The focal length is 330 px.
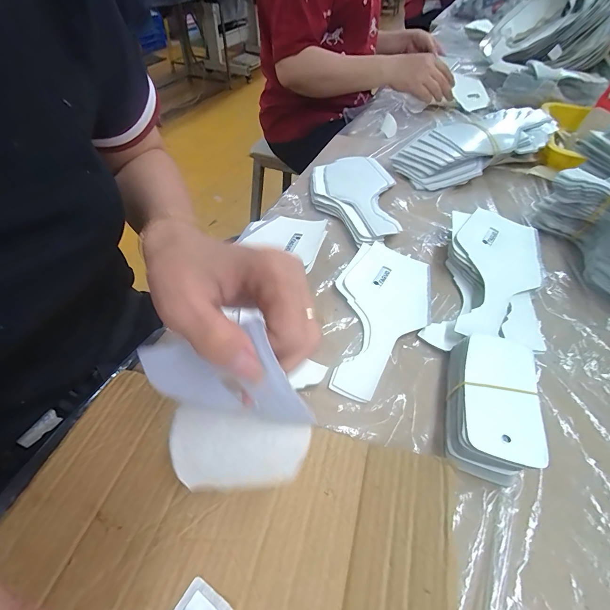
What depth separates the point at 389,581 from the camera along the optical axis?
201mm

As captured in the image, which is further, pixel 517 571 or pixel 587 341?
pixel 587 341

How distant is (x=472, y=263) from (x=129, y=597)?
39.9cm

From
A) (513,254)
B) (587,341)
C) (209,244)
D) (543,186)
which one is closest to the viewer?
(209,244)

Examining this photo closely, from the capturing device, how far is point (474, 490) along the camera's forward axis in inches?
9.62

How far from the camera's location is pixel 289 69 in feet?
2.359

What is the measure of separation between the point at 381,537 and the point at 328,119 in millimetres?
910

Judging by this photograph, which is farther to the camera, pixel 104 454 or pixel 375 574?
pixel 104 454

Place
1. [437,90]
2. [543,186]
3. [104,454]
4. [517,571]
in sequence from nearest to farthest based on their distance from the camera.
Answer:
[517,571] < [104,454] < [543,186] < [437,90]

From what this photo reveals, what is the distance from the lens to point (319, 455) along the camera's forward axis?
254 millimetres

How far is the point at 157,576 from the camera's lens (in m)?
0.203

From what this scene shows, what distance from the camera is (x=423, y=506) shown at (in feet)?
0.732

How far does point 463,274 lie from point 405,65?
1.787ft

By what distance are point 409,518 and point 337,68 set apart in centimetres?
81.3

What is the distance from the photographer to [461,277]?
0.389 metres

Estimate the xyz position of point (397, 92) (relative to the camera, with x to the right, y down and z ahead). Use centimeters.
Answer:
(19.6, -44.7, 70.1)

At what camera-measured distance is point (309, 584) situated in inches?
8.06

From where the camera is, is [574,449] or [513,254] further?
[513,254]

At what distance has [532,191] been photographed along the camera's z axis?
50.5 centimetres

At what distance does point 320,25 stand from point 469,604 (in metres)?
0.935

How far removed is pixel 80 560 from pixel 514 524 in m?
0.285

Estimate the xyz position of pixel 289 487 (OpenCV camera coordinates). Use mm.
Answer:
(-11, 131, 239)

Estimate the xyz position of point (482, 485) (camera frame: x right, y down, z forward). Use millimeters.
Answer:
(131, 133, 246)
